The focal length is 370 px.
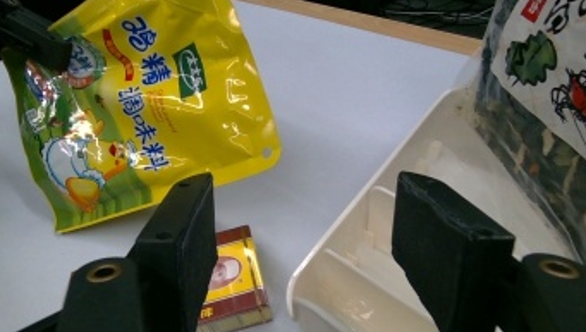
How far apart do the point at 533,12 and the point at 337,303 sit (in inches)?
7.37

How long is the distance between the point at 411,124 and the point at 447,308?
0.929ft

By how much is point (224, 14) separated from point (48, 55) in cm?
12.4

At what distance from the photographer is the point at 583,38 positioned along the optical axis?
17.3 centimetres

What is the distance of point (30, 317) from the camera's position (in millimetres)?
236

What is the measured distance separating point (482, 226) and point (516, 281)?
0.011 meters

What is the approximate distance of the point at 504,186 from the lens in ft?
0.872

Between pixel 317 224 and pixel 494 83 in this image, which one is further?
pixel 317 224

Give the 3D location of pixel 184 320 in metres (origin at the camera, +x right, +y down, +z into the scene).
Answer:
(-0.021, 0.030, 0.070)

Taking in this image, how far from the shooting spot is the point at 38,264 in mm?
265

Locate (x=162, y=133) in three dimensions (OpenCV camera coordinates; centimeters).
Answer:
(-8.7, -2.2, 24.5)

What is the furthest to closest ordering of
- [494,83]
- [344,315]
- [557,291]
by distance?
[494,83] > [344,315] > [557,291]

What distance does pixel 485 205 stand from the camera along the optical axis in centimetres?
27.2

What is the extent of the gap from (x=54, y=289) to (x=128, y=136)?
11.9cm

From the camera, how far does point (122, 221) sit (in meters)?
0.287

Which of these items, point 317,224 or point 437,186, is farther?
point 317,224

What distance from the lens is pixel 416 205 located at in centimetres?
9.0

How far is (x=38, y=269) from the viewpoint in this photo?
0.261 metres

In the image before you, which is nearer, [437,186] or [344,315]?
[437,186]

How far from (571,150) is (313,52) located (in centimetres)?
30.4

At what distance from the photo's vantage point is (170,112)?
0.775ft

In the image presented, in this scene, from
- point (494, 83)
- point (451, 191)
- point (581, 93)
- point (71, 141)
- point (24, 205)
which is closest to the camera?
point (451, 191)

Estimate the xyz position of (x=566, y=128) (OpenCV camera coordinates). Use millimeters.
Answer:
(130, -18, 185)
